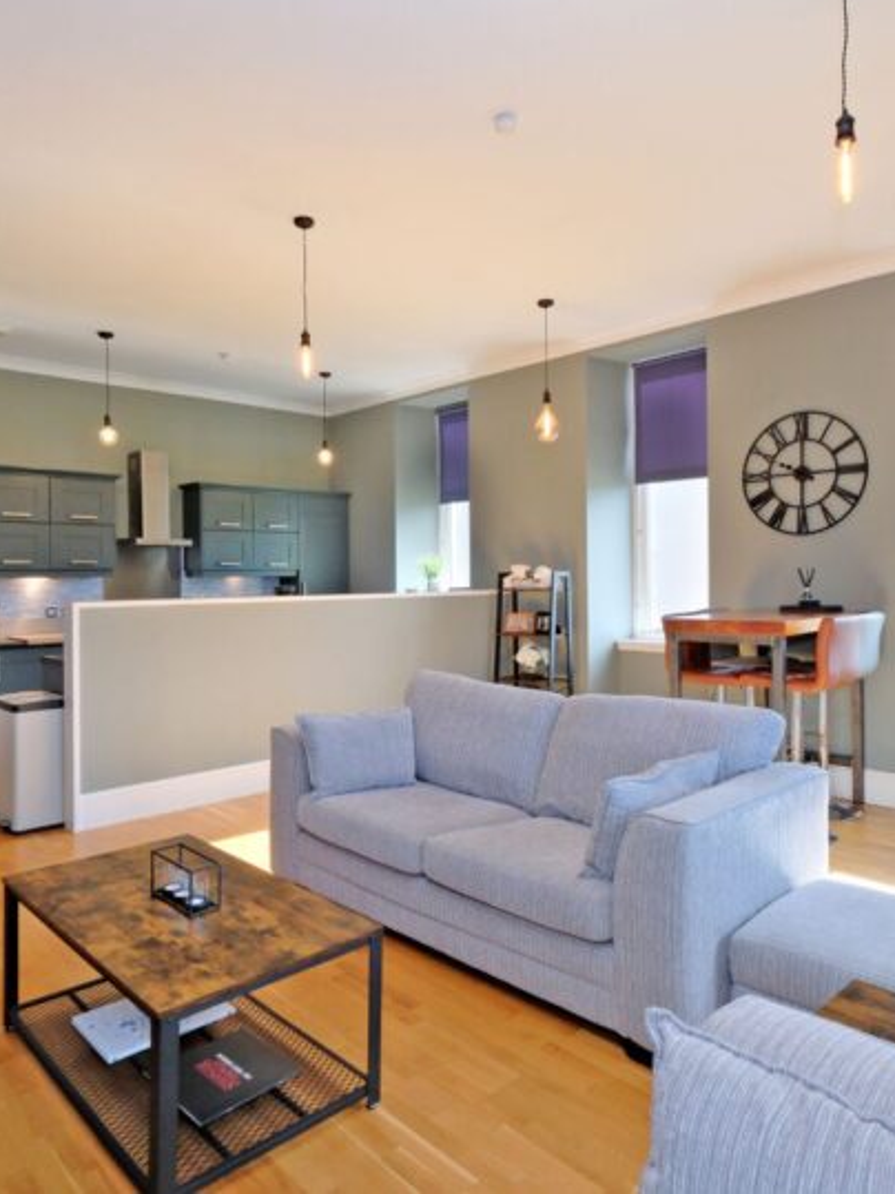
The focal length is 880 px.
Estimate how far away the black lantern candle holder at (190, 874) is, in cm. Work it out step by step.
Edges: (186, 843), (186, 915)
True size ≈ 19.9 cm
Apparent size = 915 - 843 = 72 px
Distance from the camera = focal length × true size / apparent size = 880 × 19.9 / 72 = 243.2 cm
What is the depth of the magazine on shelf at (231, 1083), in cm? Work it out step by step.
Edges: (180, 1112), (290, 1053)
True size ≈ 30.9 cm
Apparent size = √((290 - 180)² + (1112 - 1053)²) = 125 px
Distance from the camera = focal length × true size / apparent size = 880 × 30.9 / 125 = 217.5 cm
